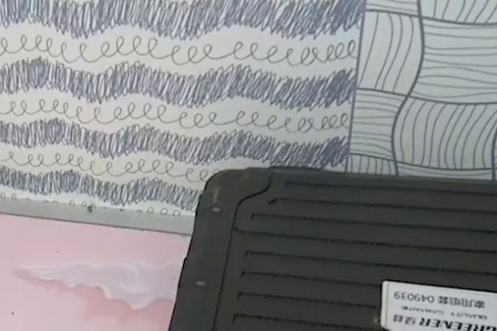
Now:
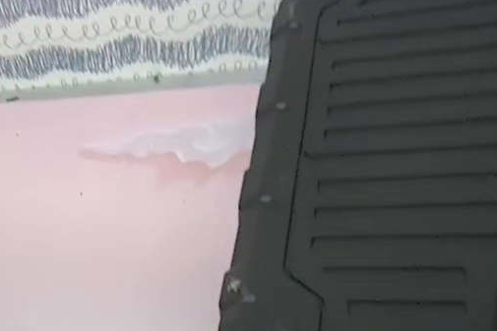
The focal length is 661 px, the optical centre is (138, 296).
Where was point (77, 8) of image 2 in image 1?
[26, 140]
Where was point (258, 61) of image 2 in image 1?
[182, 213]
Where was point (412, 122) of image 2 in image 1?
[304, 321]
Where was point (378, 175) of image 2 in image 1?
out of view
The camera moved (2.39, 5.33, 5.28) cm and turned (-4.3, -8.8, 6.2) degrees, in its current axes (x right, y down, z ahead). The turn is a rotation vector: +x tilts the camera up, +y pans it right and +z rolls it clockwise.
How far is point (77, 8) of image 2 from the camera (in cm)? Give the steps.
Match in image 1: (26, 140)
Lens distortion: small, but non-square pixels can throw off triangulation
Depth by eye ≈ 55.2 cm
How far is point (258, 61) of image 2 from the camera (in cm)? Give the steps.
Match in image 1: (182, 213)
Lens distortion: small, but non-square pixels can throw off triangulation
Depth by eye ≈ 54.4 cm
